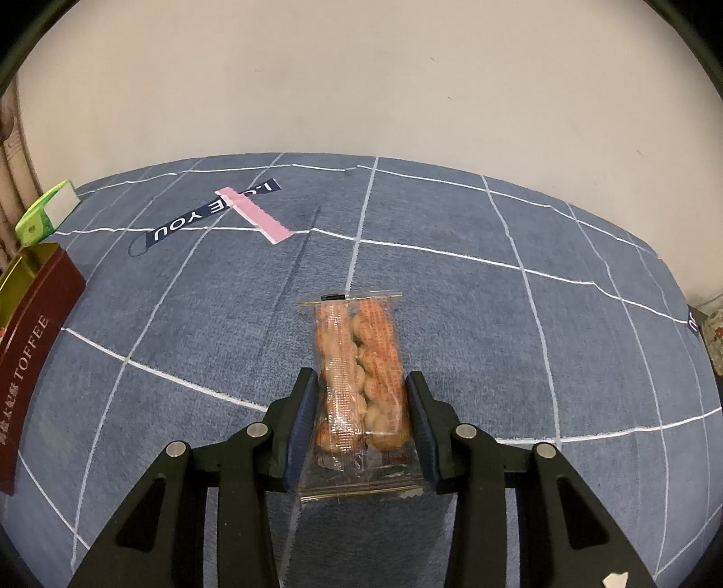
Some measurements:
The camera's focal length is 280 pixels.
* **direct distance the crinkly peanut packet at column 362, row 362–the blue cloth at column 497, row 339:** 3.3 in.
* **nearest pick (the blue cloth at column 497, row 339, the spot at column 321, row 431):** The spot at column 321, row 431.
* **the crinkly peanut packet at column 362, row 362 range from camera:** 4.5 in.
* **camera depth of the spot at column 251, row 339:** 5.5 in.
